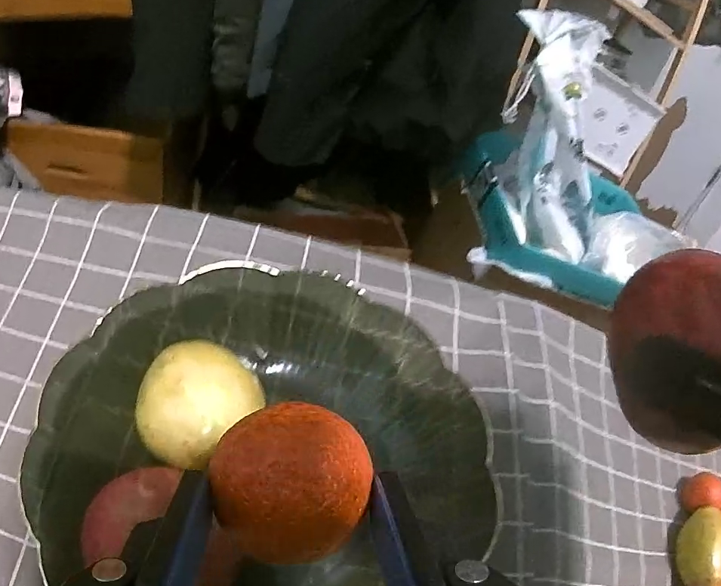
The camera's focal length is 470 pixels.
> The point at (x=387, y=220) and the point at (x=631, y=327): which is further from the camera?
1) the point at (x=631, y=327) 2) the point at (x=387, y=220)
2
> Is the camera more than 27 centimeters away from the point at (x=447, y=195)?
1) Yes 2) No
1
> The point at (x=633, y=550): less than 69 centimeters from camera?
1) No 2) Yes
2
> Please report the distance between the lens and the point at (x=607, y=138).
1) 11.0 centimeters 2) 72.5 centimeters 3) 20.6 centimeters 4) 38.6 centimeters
2
